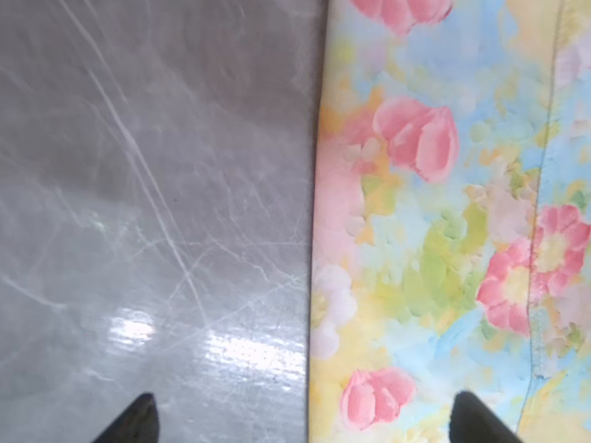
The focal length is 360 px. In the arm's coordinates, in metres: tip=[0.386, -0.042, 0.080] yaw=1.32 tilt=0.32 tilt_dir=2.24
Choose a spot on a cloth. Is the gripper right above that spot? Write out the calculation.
Cloth: pixel (576, 237)
Going straight down, the gripper lands at: (281, 301)
Offset right in the picture ≈ 0.144 m
Offset up in the picture ≈ 0.018 m
Picture right, in the arm's axes = (cos(yaw), sin(yaw)) = (cos(1.32), sin(1.32)) = (0.248, 0.969)
Picture up, in the arm's axes = (-sin(yaw), cos(yaw)) = (-0.969, 0.248)
Move = offset right × picture right + offset up × picture up = 0.144 × (0.248, 0.969) + 0.018 × (-0.969, 0.248) = (0.018, 0.144) m
New position = tip + move = (0.386, -0.042) + (0.018, 0.144) = (0.404, 0.102) m
Length of the move = √(0.018² + 0.144²) = 0.145 m
Lined up (within 0.02 m)? 0.145 ≥ 0.02, so no
